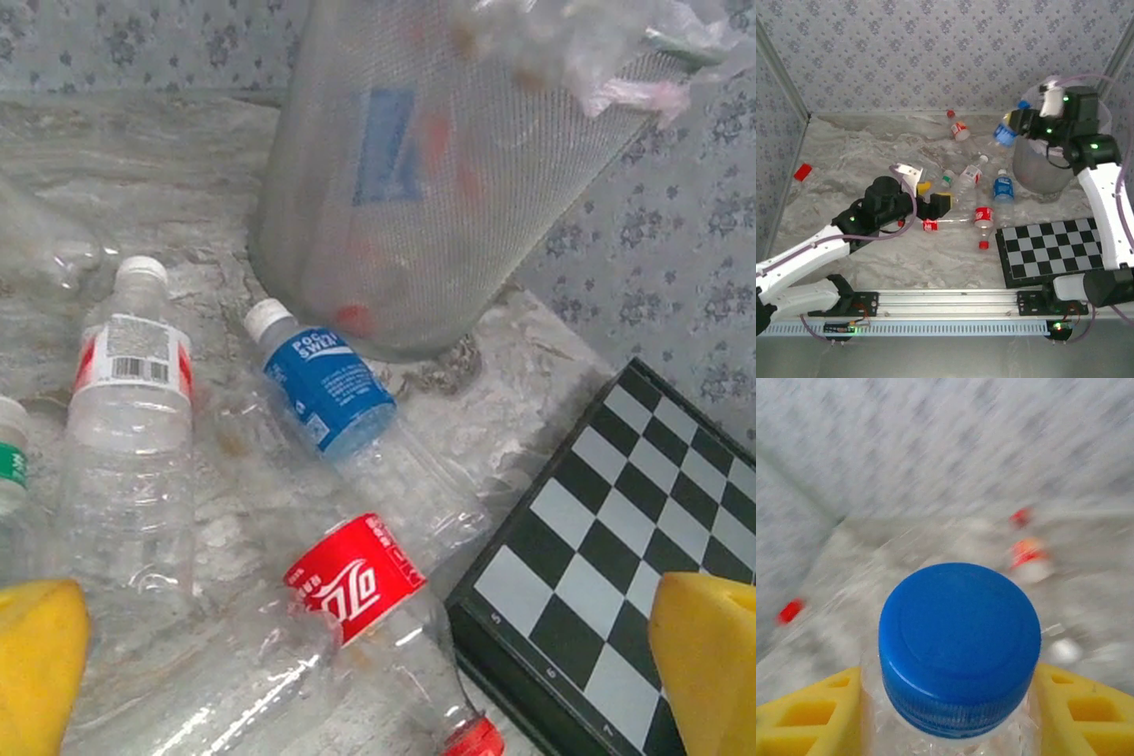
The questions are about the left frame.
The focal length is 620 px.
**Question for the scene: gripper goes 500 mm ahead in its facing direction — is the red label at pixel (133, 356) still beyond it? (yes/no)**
no

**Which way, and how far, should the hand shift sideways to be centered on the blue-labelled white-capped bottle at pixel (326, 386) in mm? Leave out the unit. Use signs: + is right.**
-23

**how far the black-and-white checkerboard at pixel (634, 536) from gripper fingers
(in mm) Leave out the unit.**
388

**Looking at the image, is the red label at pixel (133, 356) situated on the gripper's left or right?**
left

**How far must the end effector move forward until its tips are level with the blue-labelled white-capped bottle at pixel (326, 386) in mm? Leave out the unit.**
266

